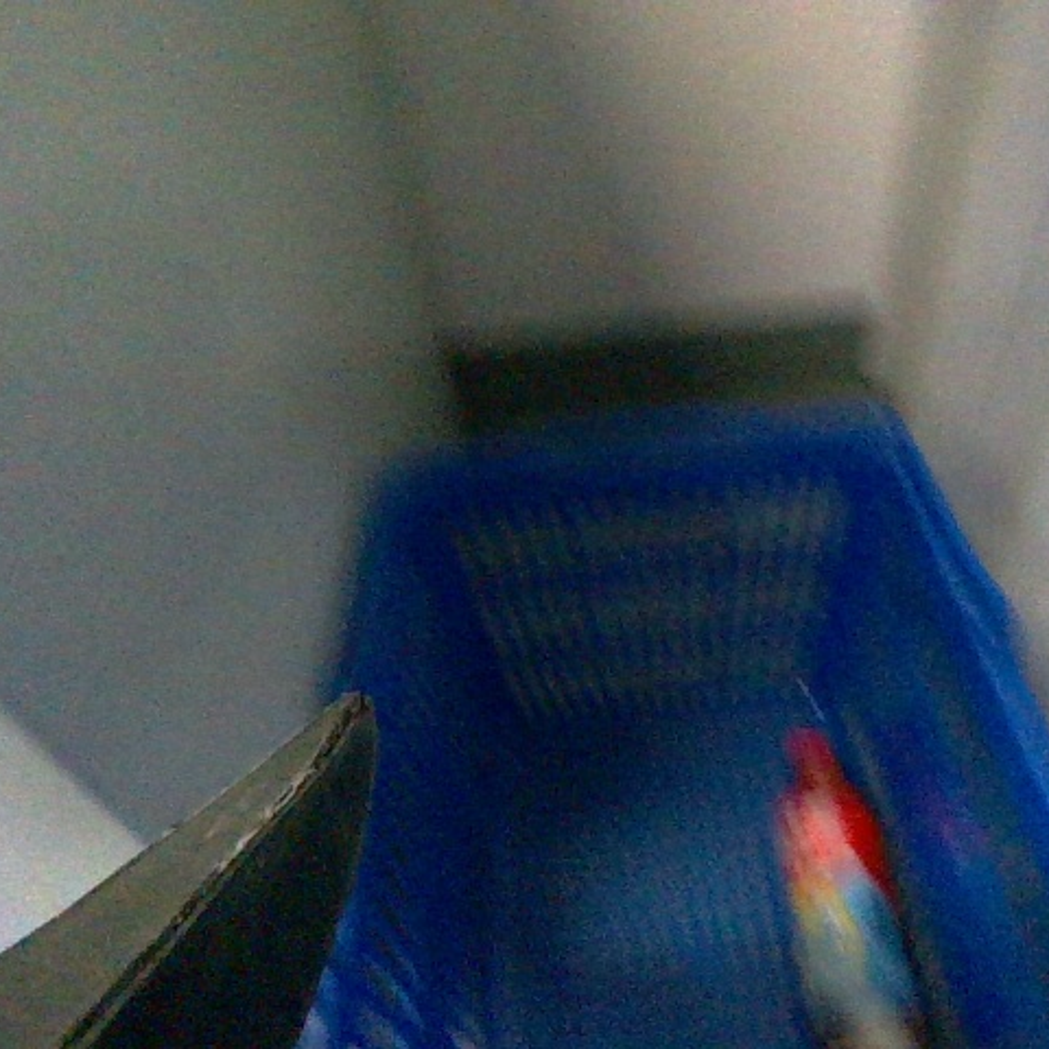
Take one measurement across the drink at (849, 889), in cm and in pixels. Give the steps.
Actual size ≈ 6.5 cm
Edge pixels: (789, 902), (892, 881)
Size in the image = √((892 - 789)² + (902 - 881)²) = 105 px
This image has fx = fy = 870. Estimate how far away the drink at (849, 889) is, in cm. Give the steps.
Depth = focal length · actual size / size in the image = 870 · 6.5 / 105 = 53.9 cm
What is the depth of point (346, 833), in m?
0.092
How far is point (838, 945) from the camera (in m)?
0.515
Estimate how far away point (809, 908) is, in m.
0.539
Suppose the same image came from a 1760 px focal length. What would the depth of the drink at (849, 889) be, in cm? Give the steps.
Depth = focal length · actual size / size in the image = 1760 · 6.5 / 105 = 109.0 cm
